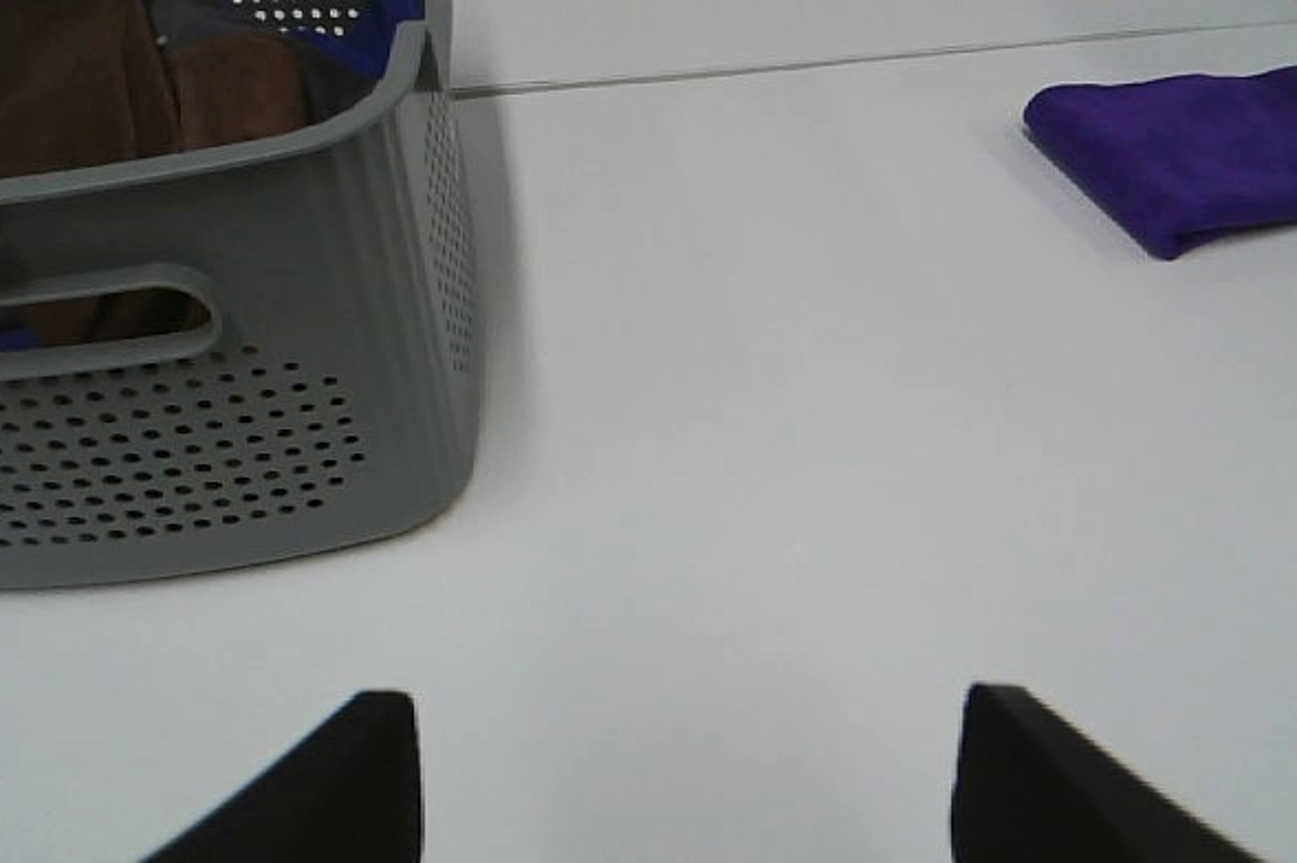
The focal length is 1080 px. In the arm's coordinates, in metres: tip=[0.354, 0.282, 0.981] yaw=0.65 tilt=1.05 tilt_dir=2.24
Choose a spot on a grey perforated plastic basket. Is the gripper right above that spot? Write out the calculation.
Grey perforated plastic basket: at (230, 421)
Spot straight below the gripper: below the image
Offset right in the image ≈ -0.162 m
Offset up in the image ≈ 0.207 m
Image right, in the arm's axes = (cos(yaw), sin(yaw)) = (cos(0.65), sin(0.65)) = (0.796, 0.605)
Image up, in the arm's axes = (-sin(yaw), cos(yaw)) = (-0.605, 0.796)
Move = offset right * image right + offset up * image up = -0.162 * (0.796, 0.605) + 0.207 * (-0.605, 0.796) = (-0.254, 0.067) m
Goal = tip + move = (0.354, 0.282) + (-0.254, 0.067) = (0.100, 0.349) m
Length of the move = sqrt((-0.254)^2 + 0.067^2) = 0.263 m
Lined up (within 0.02 m)? 0.263 >= 0.02, so no
